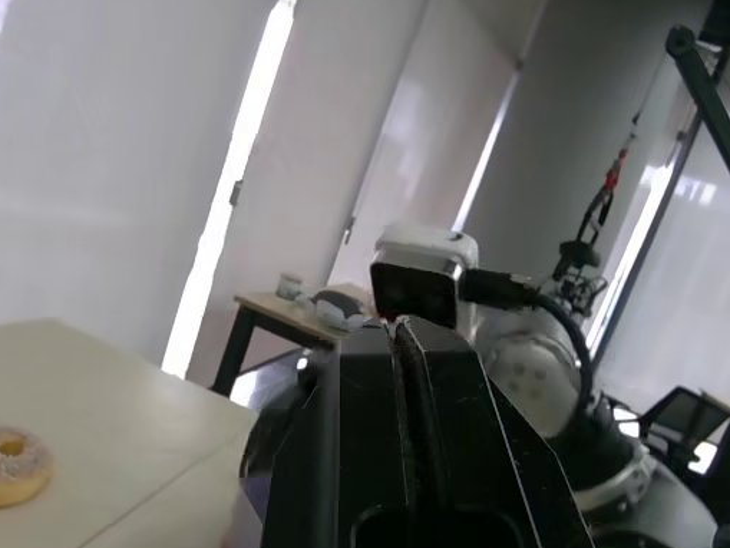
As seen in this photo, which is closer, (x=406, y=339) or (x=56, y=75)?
(x=406, y=339)

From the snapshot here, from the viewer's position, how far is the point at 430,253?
0.259 metres

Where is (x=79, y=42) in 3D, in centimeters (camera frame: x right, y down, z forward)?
(-45.3, -36.8, 88.4)

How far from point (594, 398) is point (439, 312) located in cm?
10.0

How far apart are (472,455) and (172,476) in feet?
1.896

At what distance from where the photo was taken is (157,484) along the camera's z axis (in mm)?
541

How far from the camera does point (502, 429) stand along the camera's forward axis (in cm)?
6.5

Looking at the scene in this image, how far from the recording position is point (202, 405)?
76.6cm

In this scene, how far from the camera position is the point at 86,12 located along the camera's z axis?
2.883 feet

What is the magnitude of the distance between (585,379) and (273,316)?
4.066 feet

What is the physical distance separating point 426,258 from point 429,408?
193 mm

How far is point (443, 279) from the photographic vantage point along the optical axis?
254mm

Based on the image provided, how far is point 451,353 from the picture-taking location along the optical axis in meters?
0.075

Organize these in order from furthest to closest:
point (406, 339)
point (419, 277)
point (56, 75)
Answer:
point (56, 75), point (419, 277), point (406, 339)

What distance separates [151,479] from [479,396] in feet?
1.843

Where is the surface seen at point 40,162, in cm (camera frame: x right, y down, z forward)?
(-52.0, -17.9, 88.6)

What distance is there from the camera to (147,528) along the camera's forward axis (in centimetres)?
47.5

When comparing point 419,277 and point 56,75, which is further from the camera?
point 56,75

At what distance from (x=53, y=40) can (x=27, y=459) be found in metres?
0.671

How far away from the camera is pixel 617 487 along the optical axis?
0.983 ft

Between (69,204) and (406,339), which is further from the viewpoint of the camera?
(69,204)

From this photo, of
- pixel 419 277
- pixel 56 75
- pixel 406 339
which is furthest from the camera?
pixel 56 75

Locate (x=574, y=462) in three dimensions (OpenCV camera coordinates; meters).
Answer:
(0.108, 0.098, 0.293)
